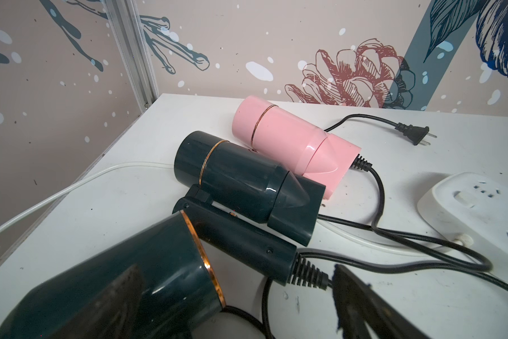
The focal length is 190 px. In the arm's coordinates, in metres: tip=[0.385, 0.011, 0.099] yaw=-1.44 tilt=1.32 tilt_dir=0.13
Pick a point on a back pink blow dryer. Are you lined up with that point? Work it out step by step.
Back pink blow dryer: pixel (319, 156)
Spot straight below the gripper: (235, 321)
Error right in the image ~ 0.101 m
Error up in the image ~ 0.141 m
Image right, in the arm's axes = (cos(yaw), sin(yaw)) = (cos(-1.44), sin(-1.44)) = (0.130, -0.991)
Image up, in the arm's axes = (-sin(yaw), cos(yaw)) = (0.991, 0.130)
Move = error right * image right + error up * image up = 0.101 * (0.130, -0.991) + 0.141 * (0.991, 0.130) = (0.153, -0.082) m
Goal = tip + move = (0.385, 0.011) + (0.153, -0.082) = (0.538, -0.071) m
Distance to move = sqrt(0.153**2 + (-0.082)**2) = 0.174 m
Lined up (within 0.02 m)? 0.174 >= 0.02, so no
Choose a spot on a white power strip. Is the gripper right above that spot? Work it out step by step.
White power strip: pixel (452, 208)
Spot straight below the gripper: (235, 321)
Error right in the image ~ 0.222 m
Error up in the image ~ 0.080 m
Image right, in the arm's axes = (cos(yaw), sin(yaw)) = (cos(-1.44), sin(-1.44)) = (0.130, -0.991)
Image up, in the arm's axes = (-sin(yaw), cos(yaw)) = (0.991, 0.130)
Move = error right * image right + error up * image up = 0.222 * (0.130, -0.991) + 0.080 * (0.991, 0.130) = (0.108, -0.210) m
Goal = tip + move = (0.385, 0.011) + (0.108, -0.210) = (0.493, -0.199) m
Distance to move = sqrt(0.108**2 + (-0.210)**2) = 0.236 m
Lined up (within 0.02 m)? 0.236 >= 0.02, so no
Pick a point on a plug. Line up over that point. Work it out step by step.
Plug: pixel (415, 132)
Spot straight below the gripper: (235, 321)
Error right in the image ~ 0.287 m
Error up in the image ~ 0.221 m
Image right, in the arm's axes = (cos(yaw), sin(yaw)) = (cos(-1.44), sin(-1.44)) = (0.130, -0.991)
Image up, in the arm's axes = (-sin(yaw), cos(yaw)) = (0.991, 0.130)
Move = error right * image right + error up * image up = 0.287 * (0.130, -0.991) + 0.221 * (0.991, 0.130) = (0.256, -0.256) m
Goal = tip + move = (0.385, 0.011) + (0.256, -0.256) = (0.641, -0.245) m
Distance to move = sqrt(0.256**2 + (-0.256)**2) = 0.362 m
Lined up to begin with (within 0.02 m)? 0.362 >= 0.02, so no
